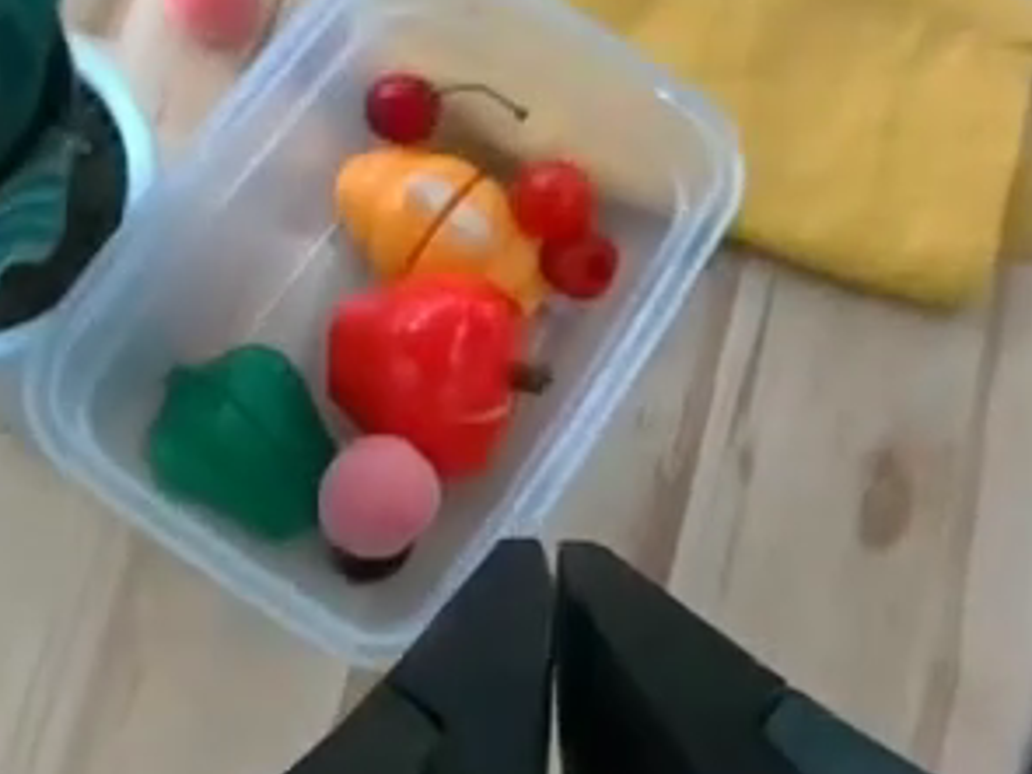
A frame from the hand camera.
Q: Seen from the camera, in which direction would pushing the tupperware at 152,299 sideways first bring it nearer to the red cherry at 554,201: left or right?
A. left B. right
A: B.
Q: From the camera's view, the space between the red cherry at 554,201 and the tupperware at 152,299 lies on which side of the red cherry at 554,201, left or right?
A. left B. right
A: A.
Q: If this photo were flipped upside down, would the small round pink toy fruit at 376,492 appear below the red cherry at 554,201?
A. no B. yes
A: A.
